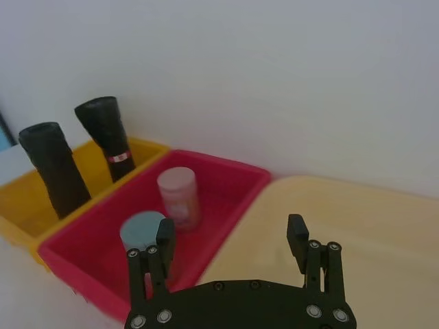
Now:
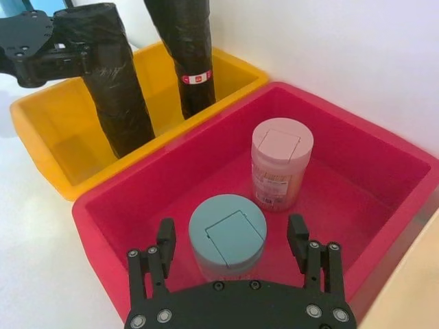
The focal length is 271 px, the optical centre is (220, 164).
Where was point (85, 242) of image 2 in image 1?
[50, 265]
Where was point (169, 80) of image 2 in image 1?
[101, 166]
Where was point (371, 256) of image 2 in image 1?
[229, 224]
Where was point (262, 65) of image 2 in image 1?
[164, 142]
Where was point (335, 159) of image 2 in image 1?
[222, 189]
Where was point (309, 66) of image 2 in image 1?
[190, 136]
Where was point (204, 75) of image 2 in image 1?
[125, 154]
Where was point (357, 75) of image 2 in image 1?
[215, 135]
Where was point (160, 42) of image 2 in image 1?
[90, 140]
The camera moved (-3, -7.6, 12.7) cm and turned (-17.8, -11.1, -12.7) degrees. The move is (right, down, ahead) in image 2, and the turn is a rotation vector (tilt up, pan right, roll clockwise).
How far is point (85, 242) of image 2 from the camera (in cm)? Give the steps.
In image 1: (50, 265)
Lens distortion: small
With the camera's turn undone = (50, 265) rotated by (17.8, 11.1, 12.7) degrees = (115, 143)
Shift in y = 143 - 242 = -99 px
Pixels from centre = 143 - 164 = -21 px
Depth = (focal length × move down - pixels from centre × move ahead) / shift = (271 × (-7.6) - (-21) × 12.7) / (-99) = (-2059.6 - (-266.7)) / (-99) = -1792.9 / (-99) = 18.1 cm
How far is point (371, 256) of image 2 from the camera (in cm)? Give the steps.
In image 1: (229, 224)
Lens distortion: small
With the camera's turn undone = (229, 224) rotated by (17.8, 11.1, 12.7) degrees = (278, 146)
Shift in y = 146 - 256 = -110 px
Pixels from centre = 146 - 164 = -18 px
Depth = (focal length × move down - pixels from centre × move ahead) / shift = (271 × (-7.6) - (-18) × 12.7) / (-110) = (-2059.6 - (-228.6)) / (-110) = -1831 / (-110) = 16.6 cm
